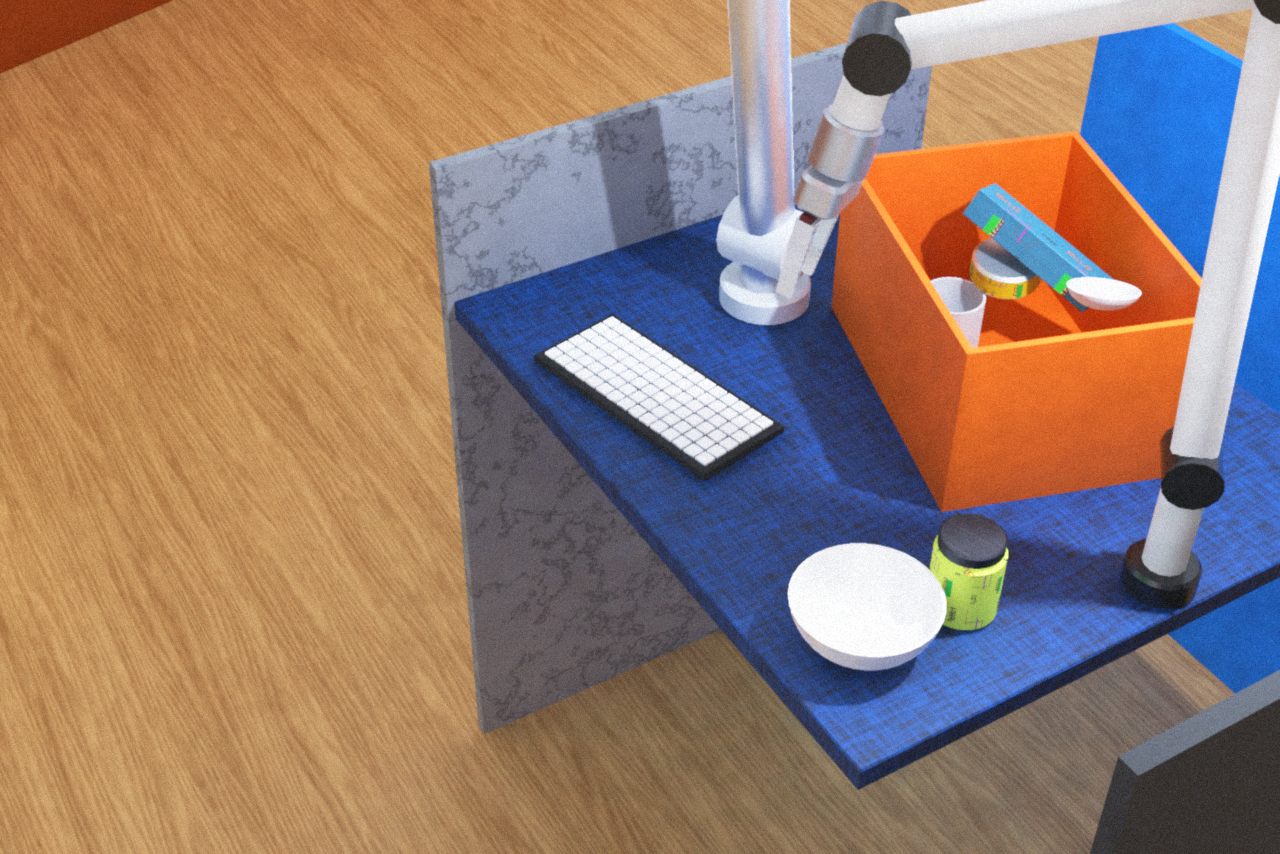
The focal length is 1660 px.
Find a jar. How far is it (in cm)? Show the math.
Position in the image: (970, 569)
Edges: (955, 628), (977, 515)
Size in pixels = √((977 - 955)² + (628 - 515)²) = 115 px
Real size ≈ 11.9 cm
Distance = focal length · real size / size in pixels = 1660 · 11.9 / 115 = 171.8 cm
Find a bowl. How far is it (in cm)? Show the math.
Position in the image: (866, 605)
Edges: (790, 606), (945, 606)
Size in pixels = 945 - 790 = 155 px
Real size ≈ 15.5 cm
Distance = focal length · real size / size in pixels = 1660 · 15.5 / 155 = 166.0 cm
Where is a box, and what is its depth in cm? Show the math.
Position in the image: (1031, 240)
Edges: (975, 195), (1075, 277)
Size in pixels = √((1075 - 975)² + (277 - 195)²) = 129 px
Real size ≈ 15.4 cm
Distance = focal length · real size / size in pixels = 1660 · 15.4 / 129 = 198.2 cm
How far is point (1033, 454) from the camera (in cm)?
182.5
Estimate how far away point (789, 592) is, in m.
1.67
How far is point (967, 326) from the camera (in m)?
2.00
